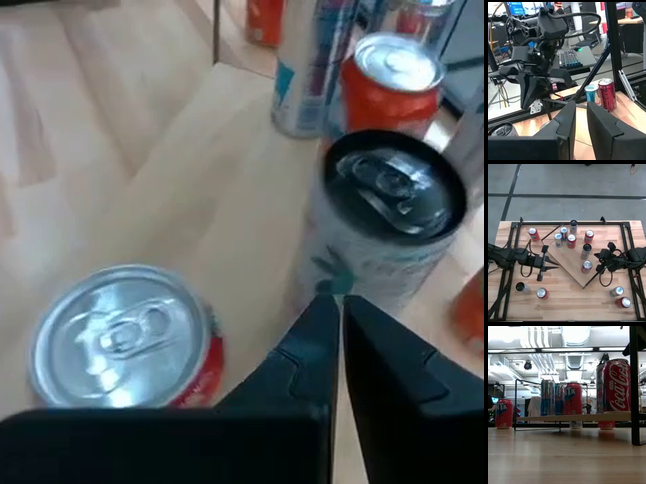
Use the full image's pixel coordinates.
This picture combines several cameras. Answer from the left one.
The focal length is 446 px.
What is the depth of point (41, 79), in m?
0.448
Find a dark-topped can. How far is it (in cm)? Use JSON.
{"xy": [384, 205], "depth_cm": 15.1}
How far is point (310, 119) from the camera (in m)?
0.370
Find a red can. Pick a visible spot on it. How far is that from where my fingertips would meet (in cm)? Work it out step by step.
Where the fingertips would meet: at (350, 318), depth ≈ 10.9 cm
Red can: at (126, 340), depth ≈ 14.3 cm
Ahead = object depth - fingertip depth = 14.3 - 10.9 = 3.4 cm
Right of the fingertips ≈ -6.9 cm
Down from the fingertips ≈ 1.3 cm
Straight-line distance = √(ahead² + right² + down²) = √(3.4² + (-6.9)² + 1.3²) = 7.8 cm
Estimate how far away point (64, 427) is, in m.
0.034
